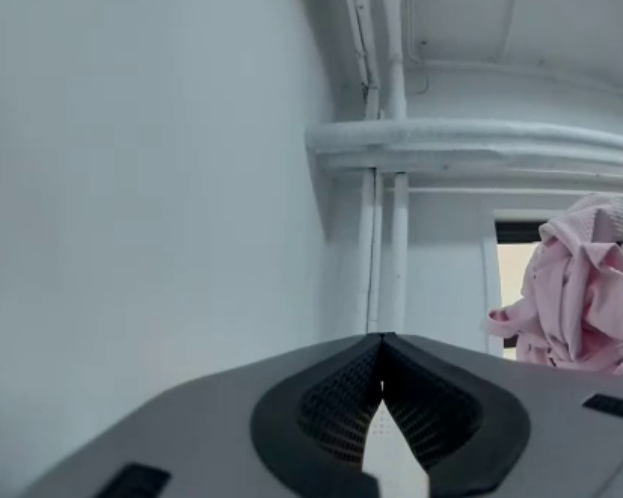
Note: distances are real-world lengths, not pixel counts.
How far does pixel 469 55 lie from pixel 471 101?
0.389m

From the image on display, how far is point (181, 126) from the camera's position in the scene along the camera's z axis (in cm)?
45.2

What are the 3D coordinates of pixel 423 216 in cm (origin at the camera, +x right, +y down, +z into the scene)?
(75.6, -21.7, 141.5)

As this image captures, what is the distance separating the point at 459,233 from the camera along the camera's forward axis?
1.341 m

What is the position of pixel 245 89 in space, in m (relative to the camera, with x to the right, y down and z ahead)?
(-0.229, -0.471, 0.618)

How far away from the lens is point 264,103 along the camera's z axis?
0.724 m

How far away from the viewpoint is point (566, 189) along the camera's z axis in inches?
36.03

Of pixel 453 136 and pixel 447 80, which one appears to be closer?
pixel 453 136

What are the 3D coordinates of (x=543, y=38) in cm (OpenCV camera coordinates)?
(156.6, -155.6, 65.2)

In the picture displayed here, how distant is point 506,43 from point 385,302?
2.098m

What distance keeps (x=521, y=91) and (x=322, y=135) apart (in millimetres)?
1872

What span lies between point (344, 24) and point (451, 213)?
5.091ft

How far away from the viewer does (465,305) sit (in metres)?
1.316

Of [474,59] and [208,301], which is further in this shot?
[474,59]

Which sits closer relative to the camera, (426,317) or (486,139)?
(486,139)

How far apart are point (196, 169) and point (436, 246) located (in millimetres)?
1424

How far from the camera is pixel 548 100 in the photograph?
3.347ft

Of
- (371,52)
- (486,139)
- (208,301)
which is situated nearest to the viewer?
(208,301)

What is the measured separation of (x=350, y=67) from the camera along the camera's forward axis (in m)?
1.444

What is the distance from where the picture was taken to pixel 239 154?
25.30 inches

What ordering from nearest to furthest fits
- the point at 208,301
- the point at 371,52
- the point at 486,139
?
the point at 208,301 < the point at 486,139 < the point at 371,52

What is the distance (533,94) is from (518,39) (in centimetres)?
56.4

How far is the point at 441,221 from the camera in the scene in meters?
1.380
